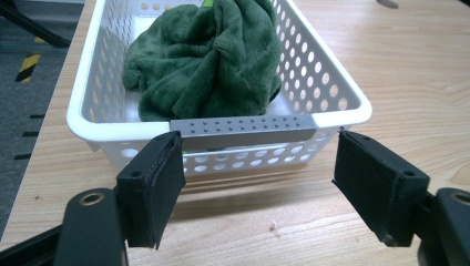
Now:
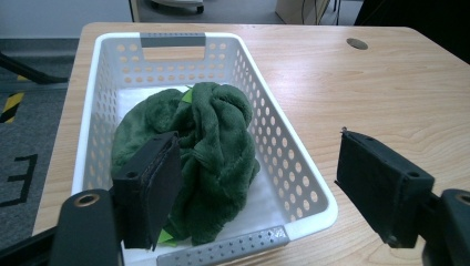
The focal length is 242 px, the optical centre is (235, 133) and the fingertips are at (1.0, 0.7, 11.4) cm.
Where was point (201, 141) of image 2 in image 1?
[223, 33]
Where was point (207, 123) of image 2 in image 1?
[230, 17]
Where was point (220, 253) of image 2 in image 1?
[239, 126]
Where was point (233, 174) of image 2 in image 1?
[256, 66]
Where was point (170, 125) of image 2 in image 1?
[188, 31]
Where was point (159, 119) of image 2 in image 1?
[176, 27]
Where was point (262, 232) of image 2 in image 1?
[286, 116]
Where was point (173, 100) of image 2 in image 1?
[192, 12]
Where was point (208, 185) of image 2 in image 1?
[229, 76]
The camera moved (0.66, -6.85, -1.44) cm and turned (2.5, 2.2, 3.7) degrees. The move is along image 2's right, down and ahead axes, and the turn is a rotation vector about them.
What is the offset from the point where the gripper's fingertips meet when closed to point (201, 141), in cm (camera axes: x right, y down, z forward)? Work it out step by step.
Match in image 1: (223, 33)
Lens distortion: small
Corrected for the turn = (223, 33) rotated by (-2.5, -2.2, -3.7) degrees = (208, 46)
Disparity in y = 46 − 141 = -95 px
Pixels from centre = 46 − 133 = -87 px
Depth = (focal length × move down − pixels from centre × move ahead) / disparity = (242 × (-6.85) − (-87) × (-1.44)) / (-95) = (-1657.7 − 125.28) / (-95) = -1782.98 / (-95) = 18.8 cm
Right of the camera = (x − centre x) × depth / focal length = (201 − 235) × 18.8 / 242 = -2.6 cm
Down from the camera = (y − centre y) × depth / focal length = (141 − 133) × 18.8 / 242 = 0.6 cm
Offset = (right, down, depth) − fingertips = (-2.6, 0.6, 18.8) − (1.0, 0.7, 11.4) = (-3.6, -0.1, 7.4) cm
Between the fingers? no
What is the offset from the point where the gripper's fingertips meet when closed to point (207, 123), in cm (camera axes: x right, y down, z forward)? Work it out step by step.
Match in image 1: (230, 17)
Lens distortion: small
Corrected for the turn = (230, 17) rotated by (-2.5, -2.2, -3.7) degrees = (214, 30)
Disparity in y = 30 − 123 = -93 px
Pixels from centre = 30 − 133 = -103 px
Depth = (focal length × move down − pixels from centre × move ahead) / disparity = (242 × (-6.85) − (-103) × (-1.44)) / (-93) = (-1657.7 − 148.32) / (-93) = -1806.02 / (-93) = 19.4 cm
Right of the camera = (x − centre x) × depth / focal length = (207 − 235) × 19.4 / 242 = -2.2 cm
Down from the camera = (y − centre y) × depth / focal length = (123 − 133) × 19.4 / 242 = -0.8 cm
Offset = (right, down, depth) − fingertips = (-2.2, -0.8, 19.4) − (1.0, 0.7, 11.4) = (-3.2, -1.5, 8.0) cm
Between the fingers? no
